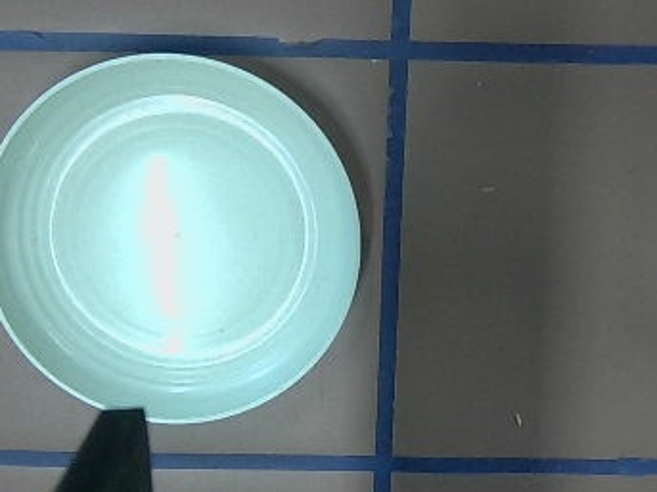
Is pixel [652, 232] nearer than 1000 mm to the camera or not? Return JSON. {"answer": true}
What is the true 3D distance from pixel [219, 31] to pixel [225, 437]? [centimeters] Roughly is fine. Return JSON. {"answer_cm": 23}
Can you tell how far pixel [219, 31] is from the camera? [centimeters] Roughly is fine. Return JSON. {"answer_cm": 47}
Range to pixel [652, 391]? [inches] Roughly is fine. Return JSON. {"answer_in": 20}
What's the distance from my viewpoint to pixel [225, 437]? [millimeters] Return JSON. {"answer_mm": 509}
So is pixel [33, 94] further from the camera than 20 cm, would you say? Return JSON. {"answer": true}
